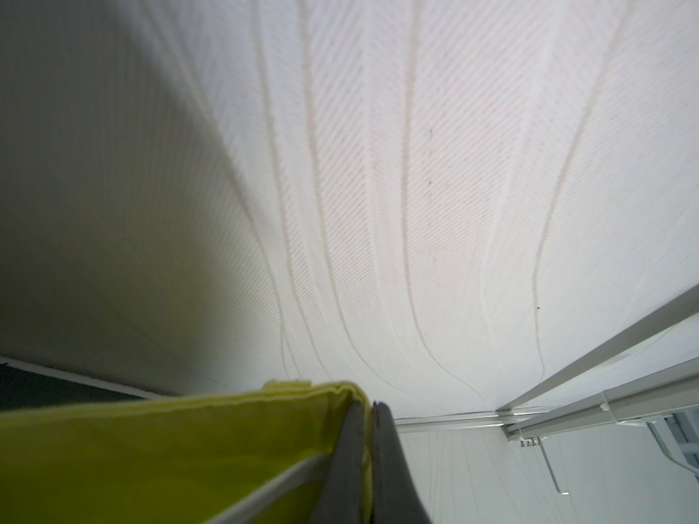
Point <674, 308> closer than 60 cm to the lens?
yes
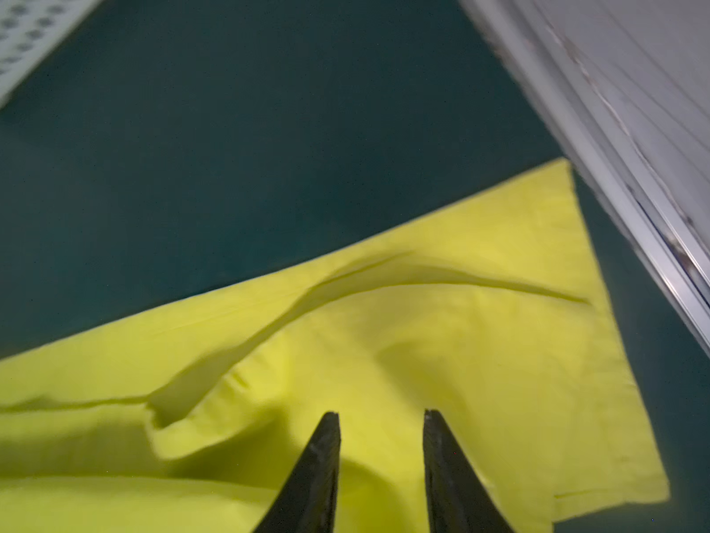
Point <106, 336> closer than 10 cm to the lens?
no
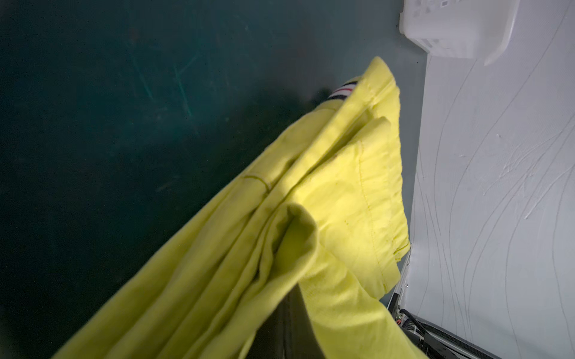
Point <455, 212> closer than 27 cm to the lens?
no
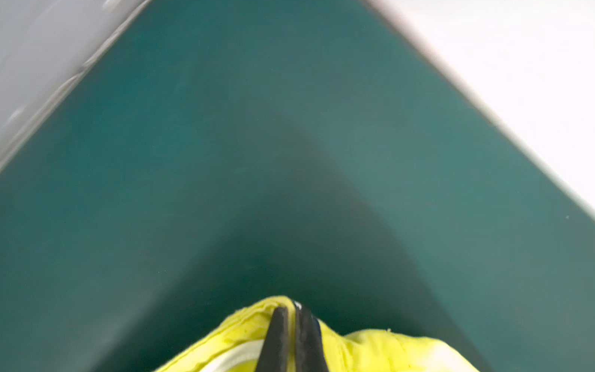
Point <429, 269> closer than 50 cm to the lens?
yes
